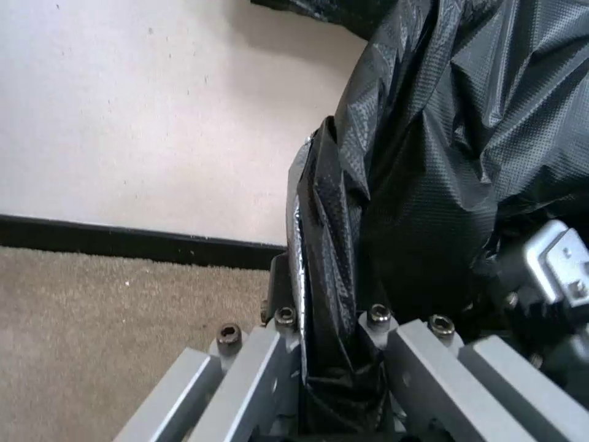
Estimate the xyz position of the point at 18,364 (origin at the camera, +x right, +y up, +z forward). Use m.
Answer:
(-0.396, -0.150, 0.424)

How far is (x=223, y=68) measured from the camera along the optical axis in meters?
0.45

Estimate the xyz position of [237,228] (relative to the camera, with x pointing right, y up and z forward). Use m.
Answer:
(-0.114, -0.007, 0.594)

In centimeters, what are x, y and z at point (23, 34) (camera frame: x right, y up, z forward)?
(-35.3, 18.5, 38.5)

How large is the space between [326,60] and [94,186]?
416mm

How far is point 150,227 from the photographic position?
0.56 metres

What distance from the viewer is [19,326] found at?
0.45m

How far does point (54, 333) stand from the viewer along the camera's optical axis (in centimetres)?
46.1

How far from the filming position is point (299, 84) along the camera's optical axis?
1.555 feet

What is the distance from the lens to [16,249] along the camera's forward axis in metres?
0.52

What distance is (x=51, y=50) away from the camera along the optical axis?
15.67 inches

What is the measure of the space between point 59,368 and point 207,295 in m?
0.23

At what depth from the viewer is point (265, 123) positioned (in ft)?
1.63

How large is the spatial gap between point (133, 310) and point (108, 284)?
0.06 metres

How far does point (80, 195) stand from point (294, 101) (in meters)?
0.38

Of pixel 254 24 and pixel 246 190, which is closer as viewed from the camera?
pixel 254 24

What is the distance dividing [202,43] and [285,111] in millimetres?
146

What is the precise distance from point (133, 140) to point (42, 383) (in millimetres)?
292

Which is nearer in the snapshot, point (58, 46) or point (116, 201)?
point (58, 46)

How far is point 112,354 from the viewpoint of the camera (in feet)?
1.52
